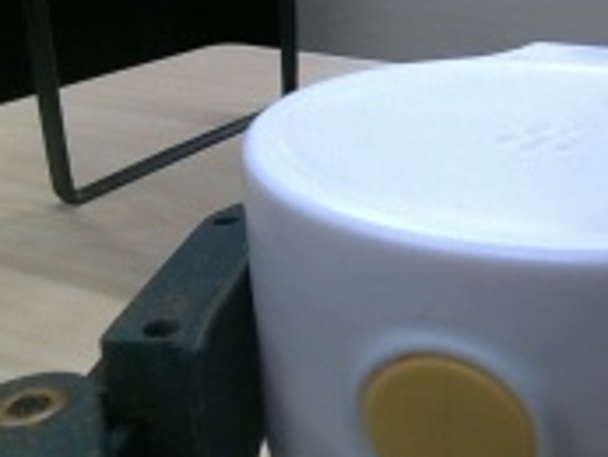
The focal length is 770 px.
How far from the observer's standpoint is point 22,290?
0.348m

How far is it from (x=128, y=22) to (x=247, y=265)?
5.735 feet

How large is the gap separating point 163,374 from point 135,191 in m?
0.378

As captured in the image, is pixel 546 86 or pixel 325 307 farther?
pixel 546 86

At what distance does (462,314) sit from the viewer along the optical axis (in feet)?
0.185

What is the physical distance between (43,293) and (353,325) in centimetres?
30.2

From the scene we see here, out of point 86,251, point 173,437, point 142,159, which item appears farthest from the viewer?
point 142,159

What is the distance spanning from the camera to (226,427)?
79 millimetres

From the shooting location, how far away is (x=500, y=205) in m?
0.059

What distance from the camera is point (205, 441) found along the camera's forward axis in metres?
0.075

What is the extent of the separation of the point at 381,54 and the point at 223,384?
1819mm

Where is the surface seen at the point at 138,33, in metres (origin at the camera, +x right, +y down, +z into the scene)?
(-0.349, -0.428, 1.751)

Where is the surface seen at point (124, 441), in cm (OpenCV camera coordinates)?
(-1.5, 1.9, 7.2)

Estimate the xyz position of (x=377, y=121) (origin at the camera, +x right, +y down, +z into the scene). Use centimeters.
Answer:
(0.8, -1.1, 8.0)

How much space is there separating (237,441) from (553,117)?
47 mm

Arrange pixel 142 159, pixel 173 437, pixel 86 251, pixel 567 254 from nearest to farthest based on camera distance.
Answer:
pixel 567 254 < pixel 173 437 < pixel 86 251 < pixel 142 159

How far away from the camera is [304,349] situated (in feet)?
0.229

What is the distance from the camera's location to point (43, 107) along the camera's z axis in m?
0.436

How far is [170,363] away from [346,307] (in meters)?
0.019

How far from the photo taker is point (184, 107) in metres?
0.590

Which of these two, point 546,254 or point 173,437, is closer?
point 546,254

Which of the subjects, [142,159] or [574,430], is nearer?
[574,430]

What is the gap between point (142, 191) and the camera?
44.1 cm
